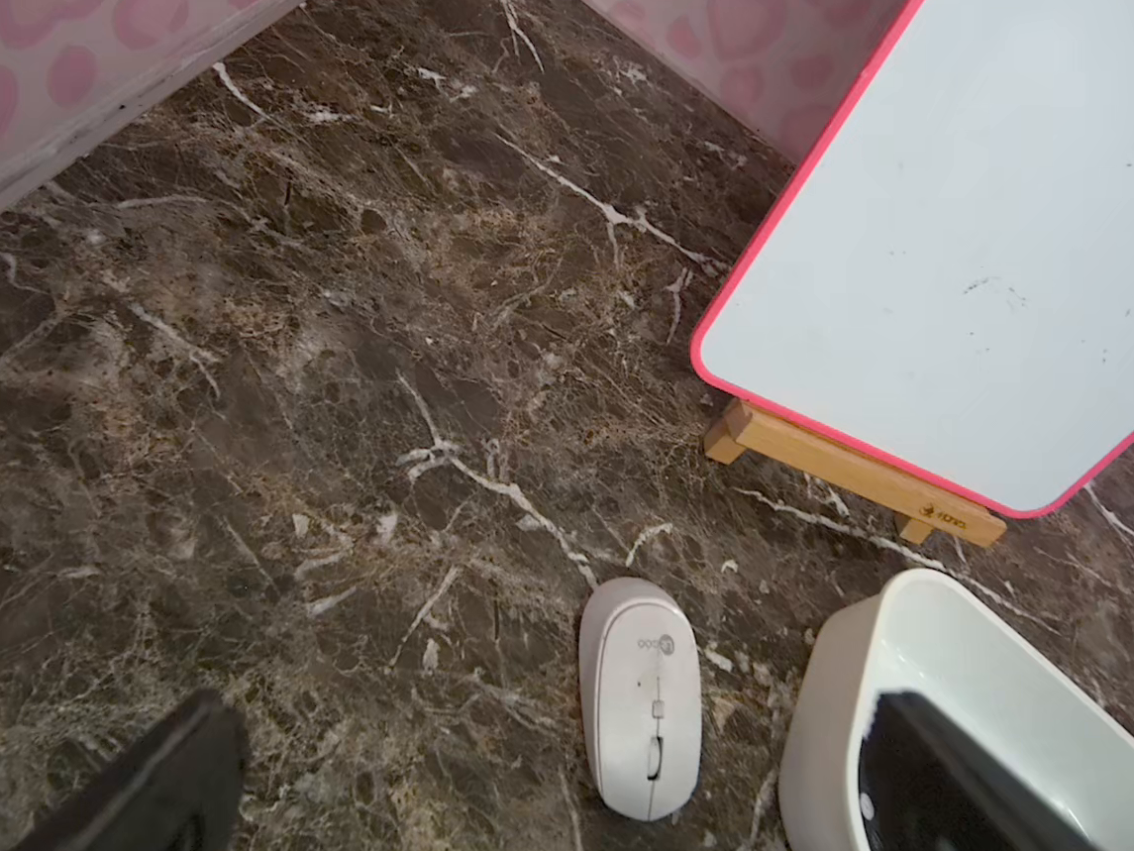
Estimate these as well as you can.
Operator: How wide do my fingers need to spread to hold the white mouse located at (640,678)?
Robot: ~58 mm.
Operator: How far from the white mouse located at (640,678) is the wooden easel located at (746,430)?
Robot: ~135 mm.
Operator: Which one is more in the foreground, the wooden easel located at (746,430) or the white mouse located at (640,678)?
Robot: The white mouse.
